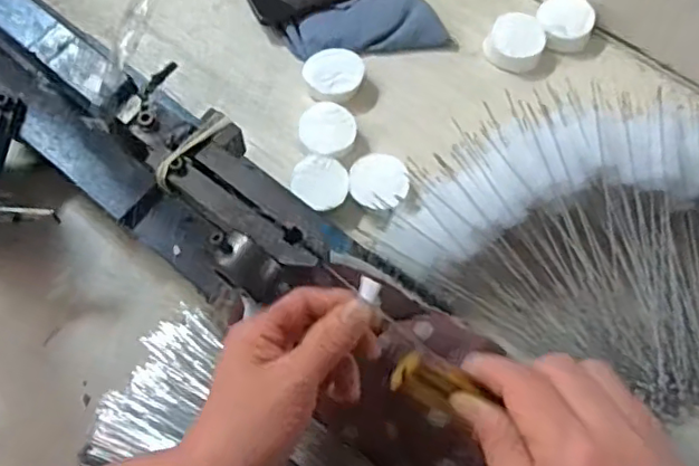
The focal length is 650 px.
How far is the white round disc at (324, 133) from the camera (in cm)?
54.7
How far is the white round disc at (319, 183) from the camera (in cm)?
52.3
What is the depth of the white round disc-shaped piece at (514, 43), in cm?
57.6
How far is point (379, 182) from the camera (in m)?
0.513
